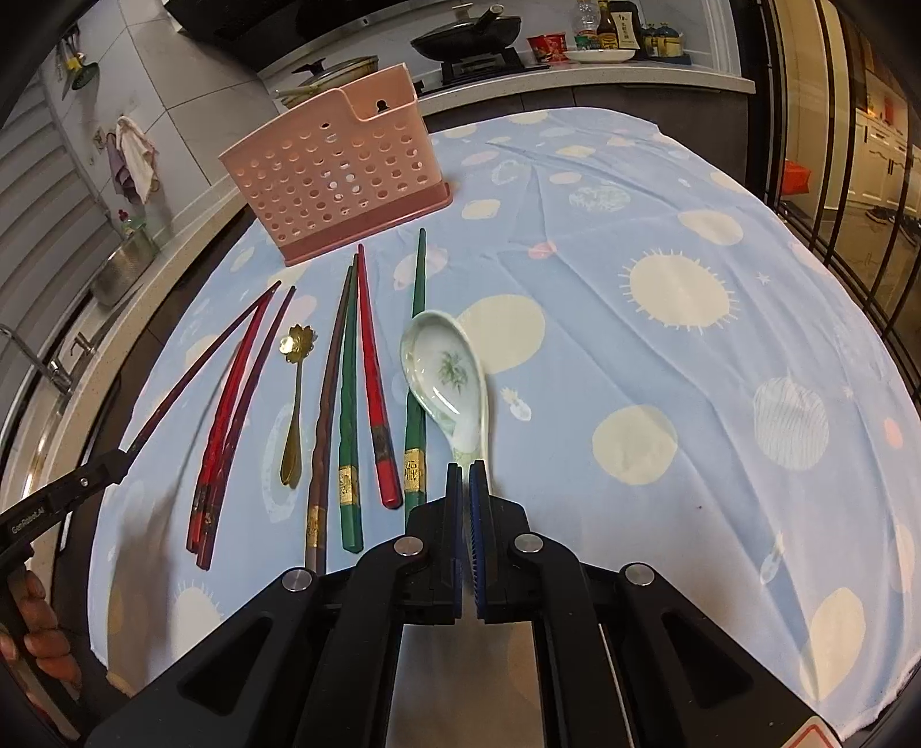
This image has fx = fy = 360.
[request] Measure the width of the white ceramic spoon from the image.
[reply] 3.0 centimetres
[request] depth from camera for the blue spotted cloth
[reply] The depth is 12.6 centimetres.
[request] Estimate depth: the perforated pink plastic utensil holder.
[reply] Roughly 25.6 centimetres.
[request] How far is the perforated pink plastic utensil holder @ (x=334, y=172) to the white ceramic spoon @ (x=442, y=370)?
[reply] roughly 22.7 centimetres
